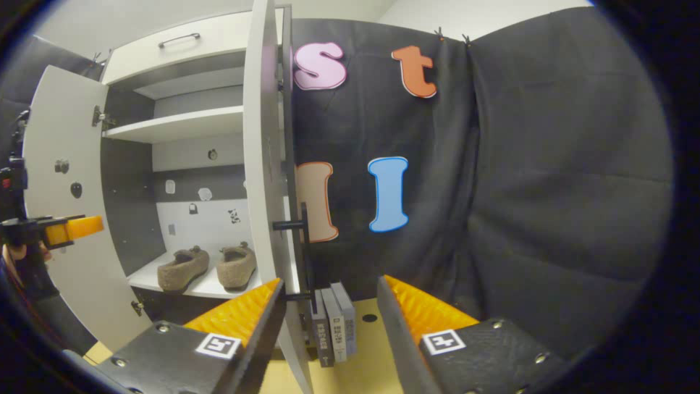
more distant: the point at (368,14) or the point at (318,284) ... point at (368,14)
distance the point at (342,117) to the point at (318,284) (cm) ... 70.8
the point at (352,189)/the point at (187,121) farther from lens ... point at (352,189)
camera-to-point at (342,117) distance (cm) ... 74.4
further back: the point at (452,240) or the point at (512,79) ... point at (452,240)
